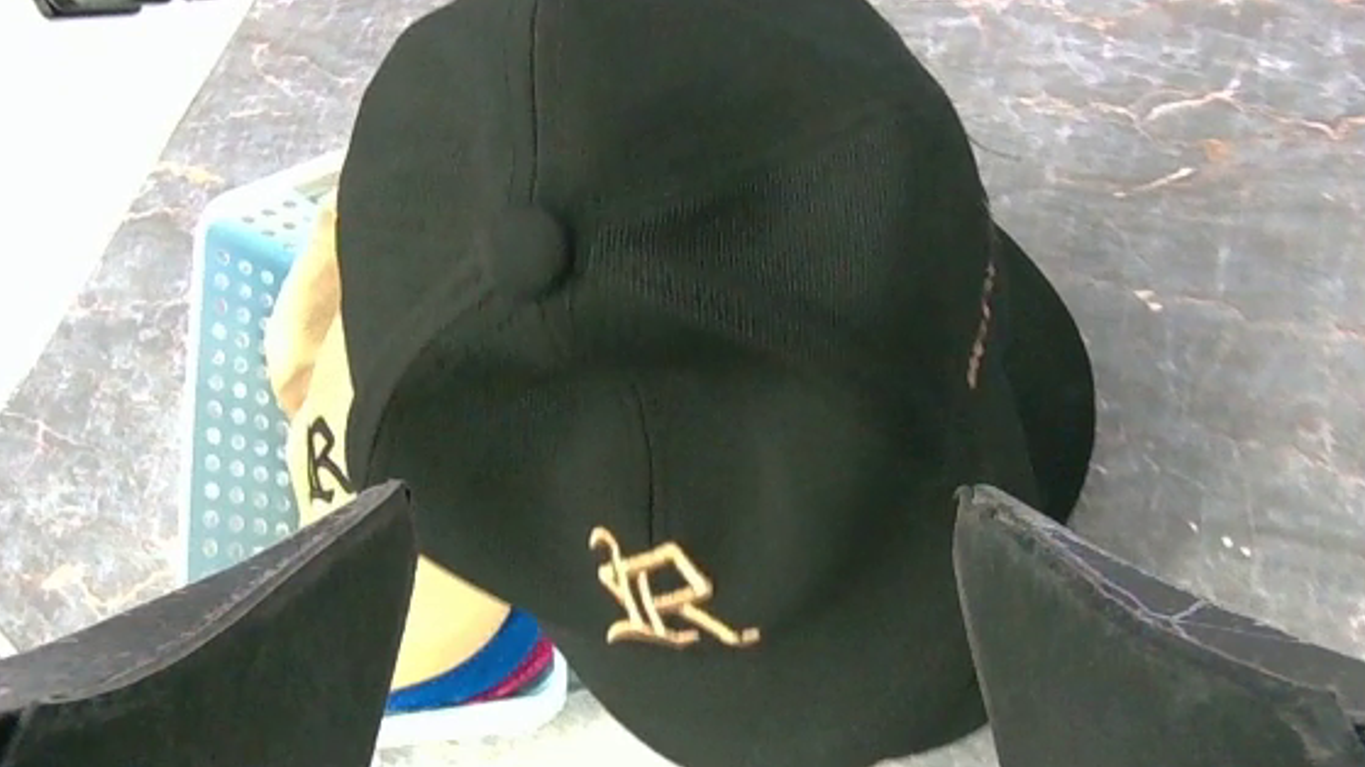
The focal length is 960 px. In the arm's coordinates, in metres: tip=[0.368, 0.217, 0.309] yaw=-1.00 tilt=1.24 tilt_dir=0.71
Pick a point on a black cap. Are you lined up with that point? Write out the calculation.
Black cap: at (760, 333)
Going straight down, the gripper lands at: (820, 596)
Gap right in the image: about 0.006 m, ignoring height (the point only appears left of the landing spot because of the viewpoint)
Gap up in the image: about 0.041 m
Image right, in the arm's axes = (cos(yaw), sin(yaw)) = (cos(-1.00), sin(-1.00)) = (0.540, -0.841)
Image up, in the arm's axes = (-sin(yaw), cos(yaw)) = (0.841, 0.540)
Move = gap right * image right + gap up * image up = 0.006 * (0.540, -0.841) + 0.041 * (0.841, 0.540) = (0.038, 0.017) m
Goal = tip + move = (0.368, 0.217) + (0.038, 0.017) = (0.406, 0.234) m
Length of the move = sqrt(0.038^2 + 0.017^2) = 0.042 m
Lined up (within 0.02 m)? 0.042 >= 0.02, so no
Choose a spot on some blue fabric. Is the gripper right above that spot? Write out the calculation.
Blue fabric: at (501, 658)
Going straight down, the gripper lands at: (820, 596)
Gap right in the image: about -0.184 m
Gap up in the image: about 0.000 m
Image right, in the arm's axes = (cos(yaw), sin(yaw)) = (cos(-1.00), sin(-1.00)) = (0.540, -0.841)
Image up, in the arm's axes = (-sin(yaw), cos(yaw)) = (0.841, 0.540)
Move = gap right * image right + gap up * image up = -0.184 * (0.540, -0.841) + 0.000 * (0.841, 0.540) = (-0.099, 0.155) m
Goal = tip + move = (0.368, 0.217) + (-0.099, 0.155) = (0.269, 0.372) m
Length of the move = sqrt((-0.099)^2 + 0.155^2) = 0.184 m
Lined up (within 0.02 m)? 0.184 >= 0.02, so no
